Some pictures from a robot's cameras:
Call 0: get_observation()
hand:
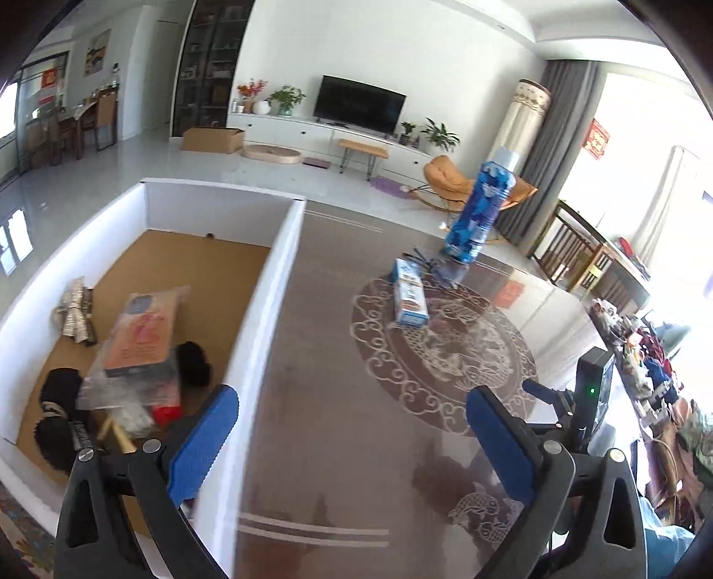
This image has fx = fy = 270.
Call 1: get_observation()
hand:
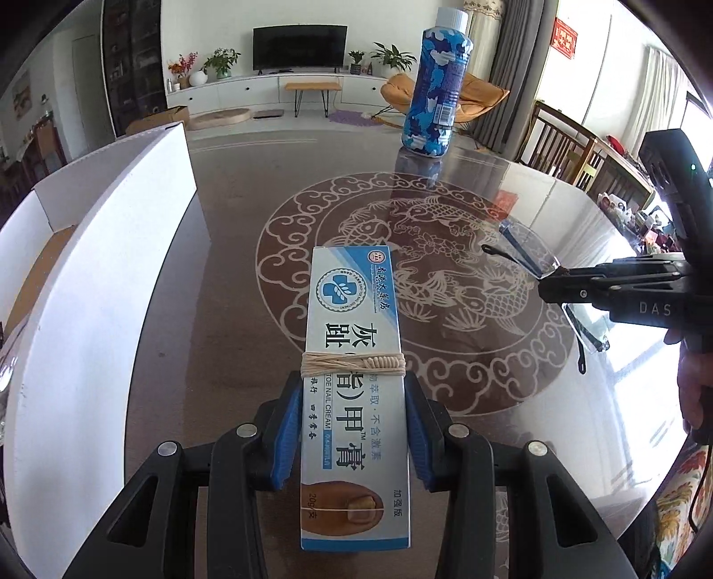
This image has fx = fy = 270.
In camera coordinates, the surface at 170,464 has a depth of 5.5 cm.
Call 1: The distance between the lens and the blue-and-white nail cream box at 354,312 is 12.4 cm.
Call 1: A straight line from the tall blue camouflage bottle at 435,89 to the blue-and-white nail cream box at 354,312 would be 44.4 cm long.
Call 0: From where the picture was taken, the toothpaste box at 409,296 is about 42.2 cm away.
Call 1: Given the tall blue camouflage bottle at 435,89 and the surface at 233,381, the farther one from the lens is the tall blue camouflage bottle at 435,89.
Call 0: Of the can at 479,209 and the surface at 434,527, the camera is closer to the surface at 434,527.
